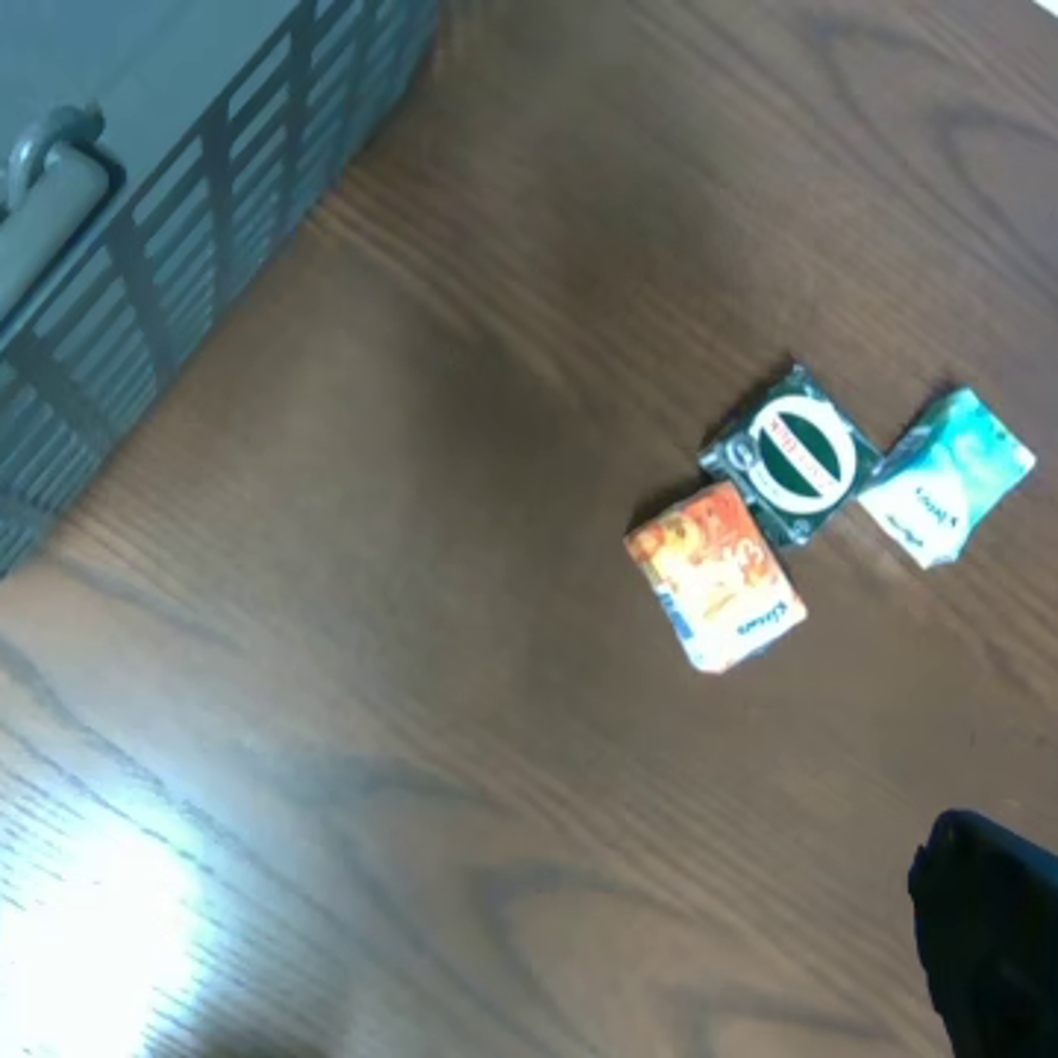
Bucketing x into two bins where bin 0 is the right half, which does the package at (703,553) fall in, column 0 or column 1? column 0
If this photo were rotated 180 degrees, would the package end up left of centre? yes
